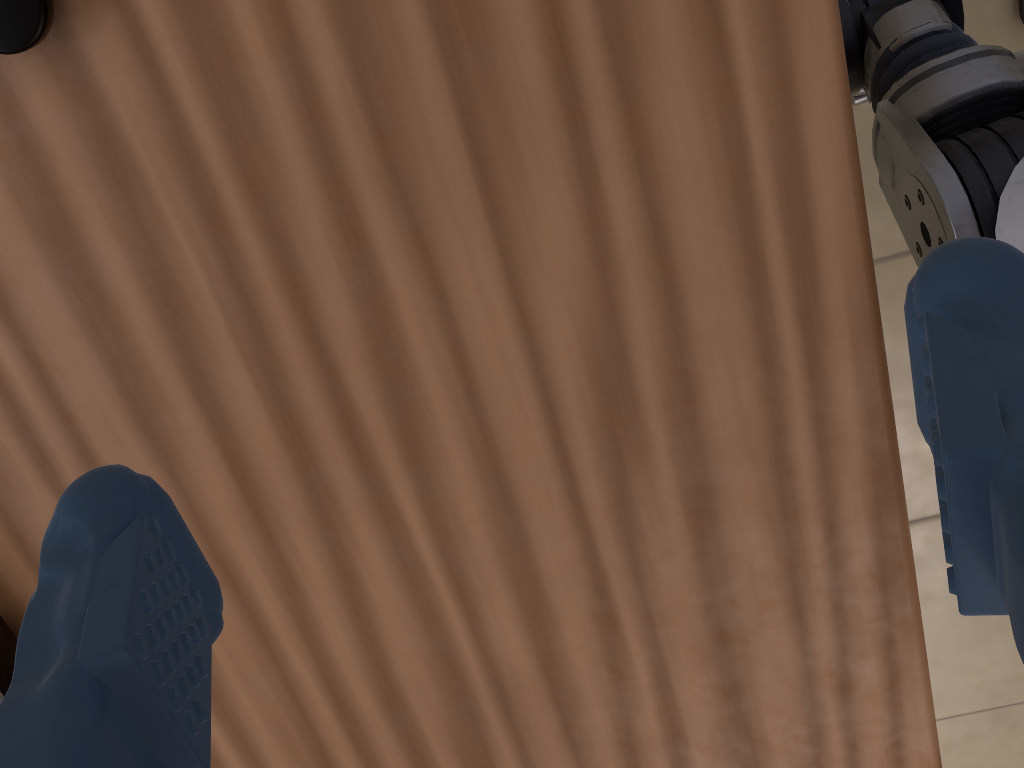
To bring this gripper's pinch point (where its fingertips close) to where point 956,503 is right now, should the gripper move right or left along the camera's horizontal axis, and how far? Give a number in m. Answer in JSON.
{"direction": "right", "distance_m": 0.040}

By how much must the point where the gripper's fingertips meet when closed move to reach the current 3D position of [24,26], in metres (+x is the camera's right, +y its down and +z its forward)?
(-0.288, -0.217, 0.431)

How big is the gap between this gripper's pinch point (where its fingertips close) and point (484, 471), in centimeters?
62.5

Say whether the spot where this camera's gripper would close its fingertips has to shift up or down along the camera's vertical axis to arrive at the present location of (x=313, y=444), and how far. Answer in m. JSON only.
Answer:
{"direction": "down", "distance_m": 0.038}

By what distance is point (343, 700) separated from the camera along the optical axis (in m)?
0.88

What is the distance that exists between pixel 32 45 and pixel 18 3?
24mm

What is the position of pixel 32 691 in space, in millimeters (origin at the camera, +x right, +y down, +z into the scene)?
(-51, 33, 104)

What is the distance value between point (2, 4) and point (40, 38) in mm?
25

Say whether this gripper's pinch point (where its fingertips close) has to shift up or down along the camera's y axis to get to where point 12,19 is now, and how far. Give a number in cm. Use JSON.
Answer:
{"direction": "up", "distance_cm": 22.1}

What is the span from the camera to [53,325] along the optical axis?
27.50 inches

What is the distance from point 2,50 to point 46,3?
0.04 m

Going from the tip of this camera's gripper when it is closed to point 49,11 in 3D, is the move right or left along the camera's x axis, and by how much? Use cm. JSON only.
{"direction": "left", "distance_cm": 27.4}

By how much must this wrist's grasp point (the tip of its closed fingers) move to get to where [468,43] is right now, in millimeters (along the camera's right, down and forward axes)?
(-30, -221, 469)

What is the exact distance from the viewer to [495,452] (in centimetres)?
74.9

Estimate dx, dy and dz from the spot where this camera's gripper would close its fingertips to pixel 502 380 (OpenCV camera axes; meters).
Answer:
(-0.010, -0.011, 0.583)

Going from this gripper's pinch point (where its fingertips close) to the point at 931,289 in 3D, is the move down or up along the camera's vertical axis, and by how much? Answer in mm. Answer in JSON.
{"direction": "up", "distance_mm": 19}

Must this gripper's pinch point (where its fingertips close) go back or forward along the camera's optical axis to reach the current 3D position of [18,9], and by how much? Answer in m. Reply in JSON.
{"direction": "forward", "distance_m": 0.426}

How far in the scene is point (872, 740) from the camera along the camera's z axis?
899mm

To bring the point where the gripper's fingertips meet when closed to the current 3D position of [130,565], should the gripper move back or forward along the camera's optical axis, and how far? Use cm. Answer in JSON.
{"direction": "back", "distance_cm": 1.8}

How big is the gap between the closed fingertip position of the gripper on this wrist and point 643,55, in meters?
0.53
